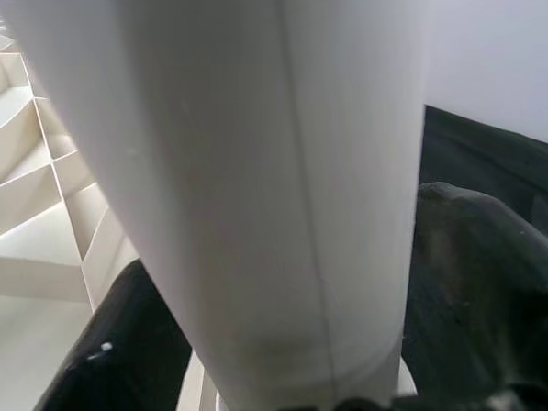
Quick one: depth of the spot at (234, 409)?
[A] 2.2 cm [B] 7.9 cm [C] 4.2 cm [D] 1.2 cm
B
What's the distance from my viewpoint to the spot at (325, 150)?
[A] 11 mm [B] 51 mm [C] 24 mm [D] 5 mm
B
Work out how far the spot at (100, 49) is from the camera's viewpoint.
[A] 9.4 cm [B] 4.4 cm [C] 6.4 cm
B
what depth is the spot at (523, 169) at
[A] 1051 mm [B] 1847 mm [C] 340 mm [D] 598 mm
C
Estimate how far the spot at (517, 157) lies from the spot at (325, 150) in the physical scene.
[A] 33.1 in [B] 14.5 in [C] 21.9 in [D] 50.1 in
B
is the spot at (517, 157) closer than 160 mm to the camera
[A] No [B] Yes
A
